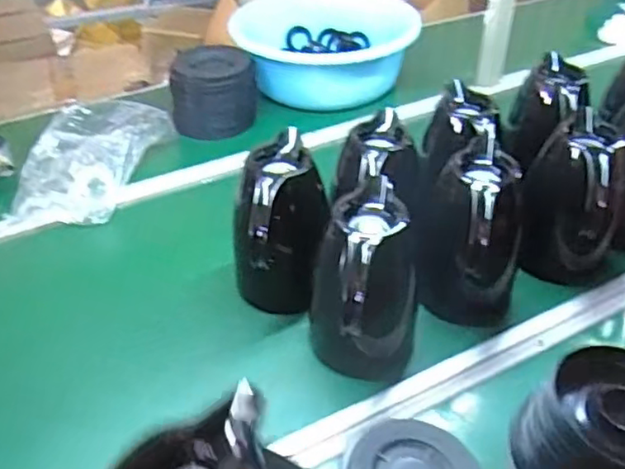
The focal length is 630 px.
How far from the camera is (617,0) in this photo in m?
1.814

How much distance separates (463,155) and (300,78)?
57.5 cm

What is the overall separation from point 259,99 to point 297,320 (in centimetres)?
55.7

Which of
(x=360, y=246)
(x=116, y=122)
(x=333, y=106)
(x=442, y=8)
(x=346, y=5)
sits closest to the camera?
(x=360, y=246)

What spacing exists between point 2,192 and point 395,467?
868 millimetres

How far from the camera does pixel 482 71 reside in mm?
1313

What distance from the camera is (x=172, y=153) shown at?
115.0 centimetres

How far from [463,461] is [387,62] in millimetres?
906

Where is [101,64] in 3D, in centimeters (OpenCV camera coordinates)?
(-52.8, -42.5, 158.0)

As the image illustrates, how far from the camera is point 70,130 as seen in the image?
3.736 feet

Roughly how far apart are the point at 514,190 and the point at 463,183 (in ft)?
0.208

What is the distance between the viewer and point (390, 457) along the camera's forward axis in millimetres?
547

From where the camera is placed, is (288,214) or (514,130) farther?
(514,130)

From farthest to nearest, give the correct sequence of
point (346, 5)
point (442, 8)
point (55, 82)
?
point (442, 8)
point (55, 82)
point (346, 5)

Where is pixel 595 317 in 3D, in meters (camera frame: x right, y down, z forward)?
(0.363, 0.106, 0.808)

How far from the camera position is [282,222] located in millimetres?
756

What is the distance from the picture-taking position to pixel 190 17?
2340mm

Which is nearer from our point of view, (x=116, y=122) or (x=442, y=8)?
(x=116, y=122)

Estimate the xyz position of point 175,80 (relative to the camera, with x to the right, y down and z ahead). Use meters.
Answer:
(-0.243, -0.273, 1.118)

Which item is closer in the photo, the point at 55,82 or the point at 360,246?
the point at 360,246

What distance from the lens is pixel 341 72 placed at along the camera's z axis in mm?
1251

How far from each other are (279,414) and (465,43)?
0.861 meters

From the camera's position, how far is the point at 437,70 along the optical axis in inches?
51.25
